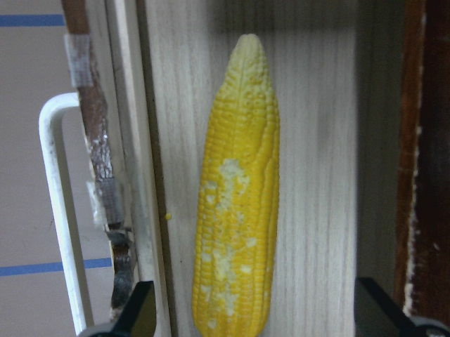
Q: Side offset from my fingertips to the white handle seen at (60, 104)? In inches, please.
A: Something like 3.9 in to the left.
Q: Based on the hand-eye camera, up or down to aim at the white handle seen at (60, 104)?
A: Nudge it up.
Q: What advance is still needed to bring the fingertips level with the white handle seen at (60, 104)? In inches, please.
A: Approximately 0.8 in.
